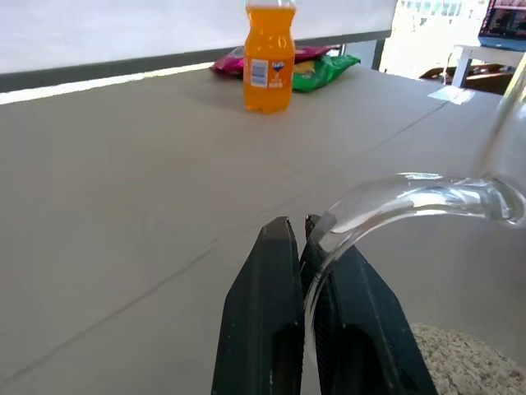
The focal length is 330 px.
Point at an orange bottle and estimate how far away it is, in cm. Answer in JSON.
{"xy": [269, 53], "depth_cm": 37.1}
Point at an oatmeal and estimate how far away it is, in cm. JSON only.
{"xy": [460, 362], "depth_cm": 14.1}
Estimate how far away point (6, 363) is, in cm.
13.9
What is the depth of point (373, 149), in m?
0.34
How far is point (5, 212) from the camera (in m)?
0.22
